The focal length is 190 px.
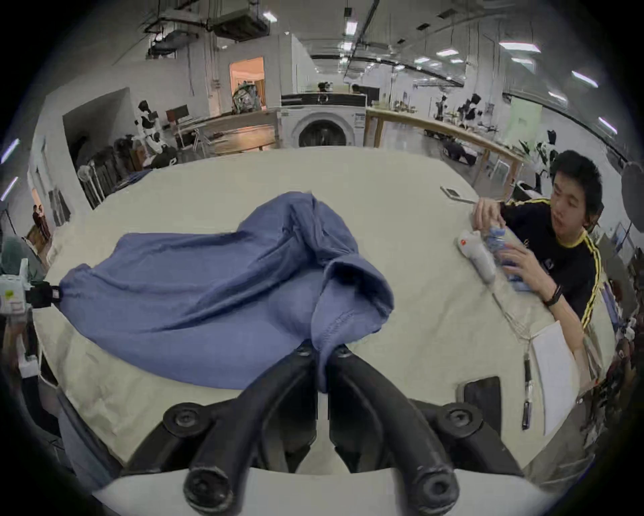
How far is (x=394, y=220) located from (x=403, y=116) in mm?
1152

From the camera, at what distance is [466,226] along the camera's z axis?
1.320ft

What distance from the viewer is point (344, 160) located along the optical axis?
66.8 centimetres

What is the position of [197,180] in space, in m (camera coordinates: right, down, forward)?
(-0.477, -0.298, 0.594)

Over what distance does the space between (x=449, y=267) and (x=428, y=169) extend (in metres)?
0.57

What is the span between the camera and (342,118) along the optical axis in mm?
1055

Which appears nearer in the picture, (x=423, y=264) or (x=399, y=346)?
(x=399, y=346)

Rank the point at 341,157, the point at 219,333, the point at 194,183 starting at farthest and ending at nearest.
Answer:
the point at 341,157 > the point at 194,183 > the point at 219,333

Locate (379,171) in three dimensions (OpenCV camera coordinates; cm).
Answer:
(20.0, -29.9, 60.1)

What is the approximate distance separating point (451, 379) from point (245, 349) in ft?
0.86

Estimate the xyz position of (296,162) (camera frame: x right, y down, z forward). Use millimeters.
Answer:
(-96, -359, 655)

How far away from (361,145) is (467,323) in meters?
1.33

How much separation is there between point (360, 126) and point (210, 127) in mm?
1177

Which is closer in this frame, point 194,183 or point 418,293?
point 418,293

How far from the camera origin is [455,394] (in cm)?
16.5

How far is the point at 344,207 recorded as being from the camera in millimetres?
434

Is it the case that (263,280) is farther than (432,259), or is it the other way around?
(432,259)

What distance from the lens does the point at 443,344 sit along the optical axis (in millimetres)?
216

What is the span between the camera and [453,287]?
280mm

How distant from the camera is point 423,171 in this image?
25.11 inches

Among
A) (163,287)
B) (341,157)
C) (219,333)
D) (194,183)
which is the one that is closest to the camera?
(219,333)

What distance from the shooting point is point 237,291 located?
0.26 meters
